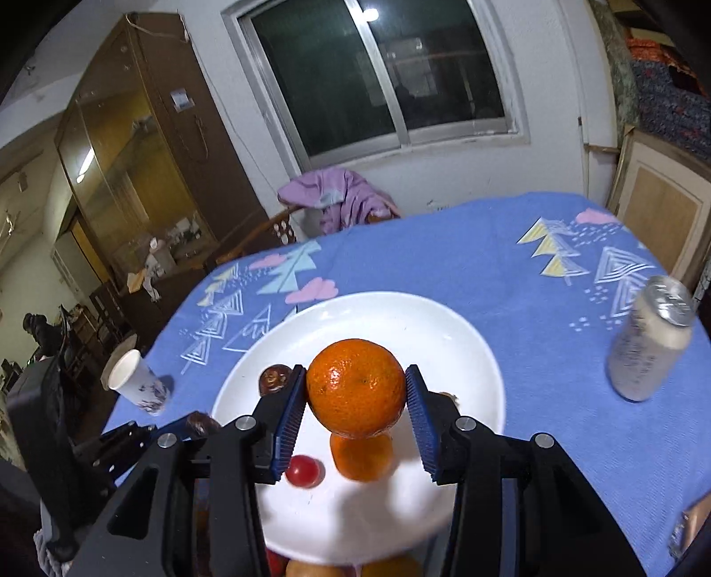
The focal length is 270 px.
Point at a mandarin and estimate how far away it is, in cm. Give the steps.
Position in the image: (354, 379)
Edges: (308, 396), (405, 380)
Size in pixels = √((405 − 308)² + (396 − 380)²) = 98 px
Actual size ≈ 4.1 cm
Distance = focal length × actual size / size in pixels = 270 × 4.1 / 98 = 11.3 cm
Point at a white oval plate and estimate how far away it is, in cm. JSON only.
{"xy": [344, 521], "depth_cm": 14.8}
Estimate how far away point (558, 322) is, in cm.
21.8
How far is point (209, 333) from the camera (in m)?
0.414
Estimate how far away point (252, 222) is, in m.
1.267
